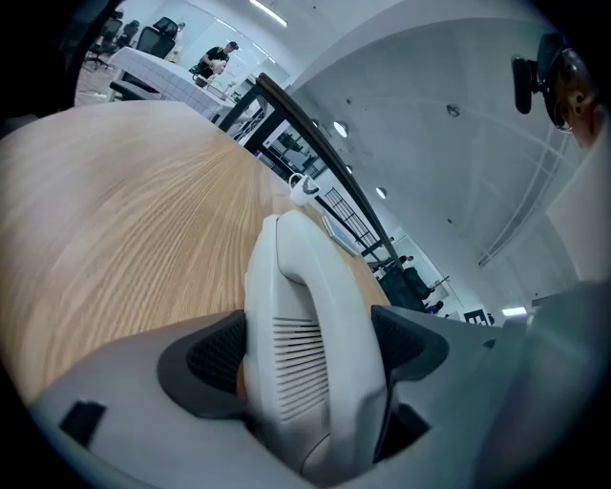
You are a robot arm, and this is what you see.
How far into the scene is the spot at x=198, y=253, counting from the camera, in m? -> 0.121
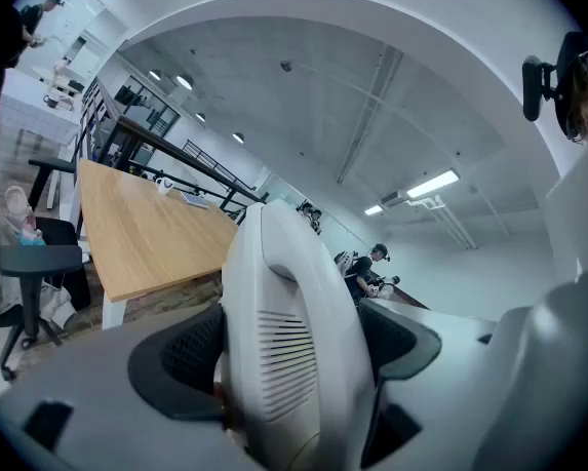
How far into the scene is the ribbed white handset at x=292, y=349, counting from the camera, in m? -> 0.069
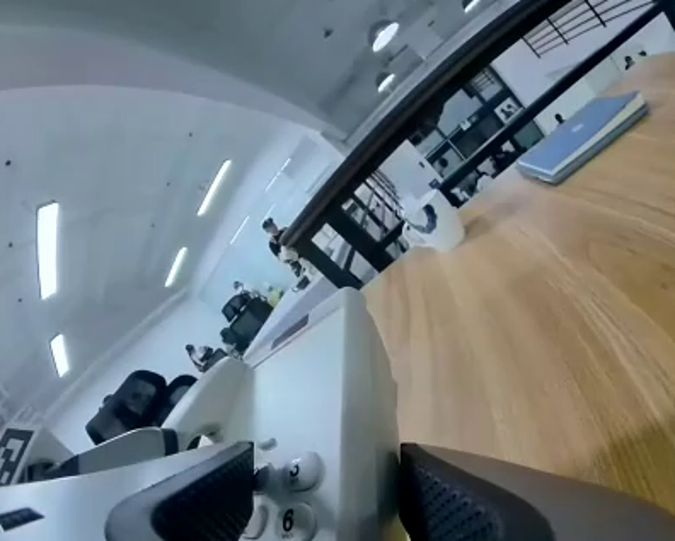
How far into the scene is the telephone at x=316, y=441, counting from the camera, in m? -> 0.080
